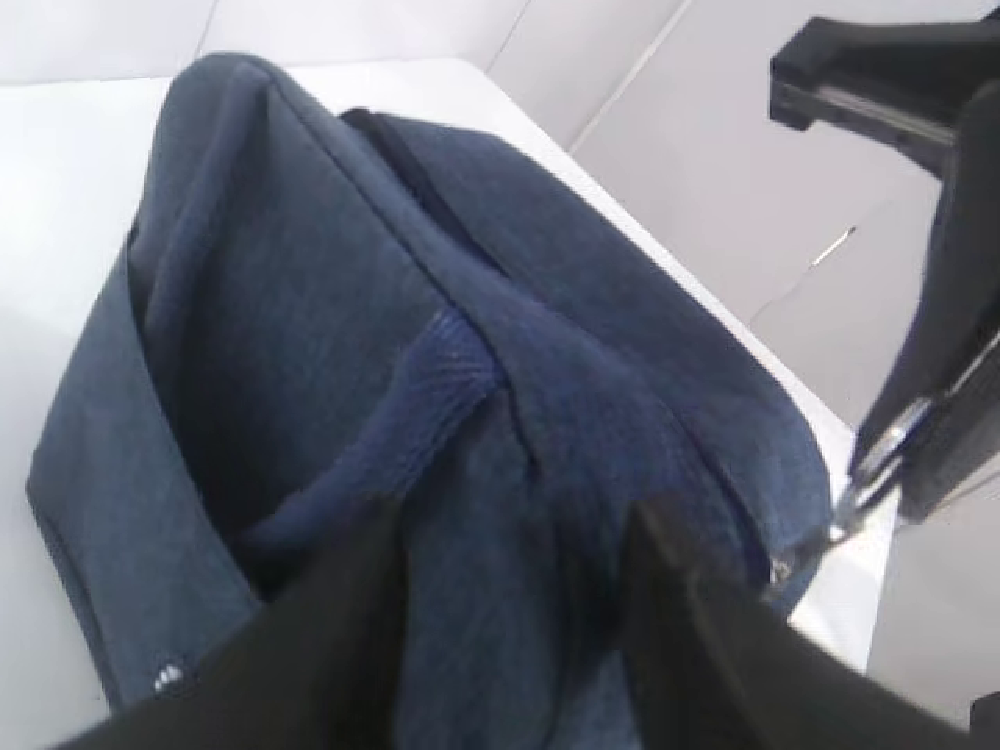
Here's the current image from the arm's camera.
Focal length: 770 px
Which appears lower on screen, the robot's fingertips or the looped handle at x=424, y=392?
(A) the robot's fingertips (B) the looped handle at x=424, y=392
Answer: (A) the robot's fingertips
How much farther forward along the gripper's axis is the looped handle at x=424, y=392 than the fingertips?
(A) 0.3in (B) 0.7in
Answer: (B) 0.7in
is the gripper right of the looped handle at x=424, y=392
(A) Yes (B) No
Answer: (A) Yes
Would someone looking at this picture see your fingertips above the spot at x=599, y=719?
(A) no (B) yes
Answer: (B) yes
